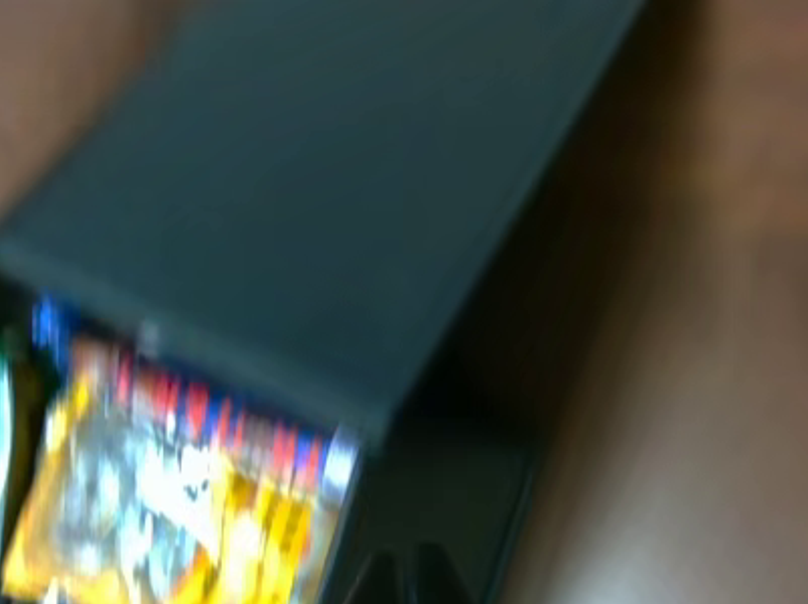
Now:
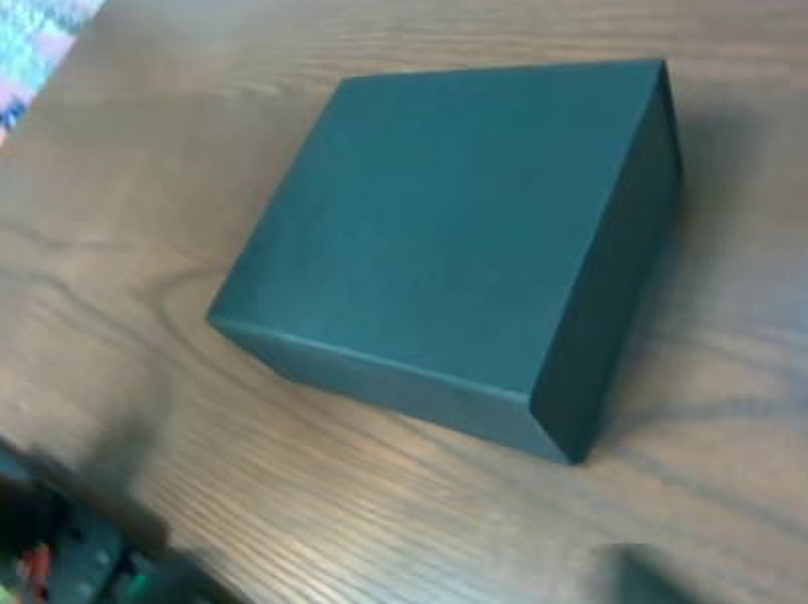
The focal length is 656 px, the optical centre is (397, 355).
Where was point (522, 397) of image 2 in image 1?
out of view
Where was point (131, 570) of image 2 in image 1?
out of view
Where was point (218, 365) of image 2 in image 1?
hidden
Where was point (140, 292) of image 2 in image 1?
out of view
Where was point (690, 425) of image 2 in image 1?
out of view
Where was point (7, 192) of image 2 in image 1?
out of view
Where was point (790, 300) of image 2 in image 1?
out of view
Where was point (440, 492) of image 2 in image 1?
out of view
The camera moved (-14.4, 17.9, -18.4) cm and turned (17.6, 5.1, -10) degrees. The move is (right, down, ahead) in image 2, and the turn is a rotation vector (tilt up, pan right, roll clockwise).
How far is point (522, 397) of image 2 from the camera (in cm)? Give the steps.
Same point in image 1: out of view, so can't triangulate
Depth ≈ 25.5 cm
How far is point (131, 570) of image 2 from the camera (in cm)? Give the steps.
Same point in image 1: out of view, so can't triangulate
Depth ≈ 40.3 cm
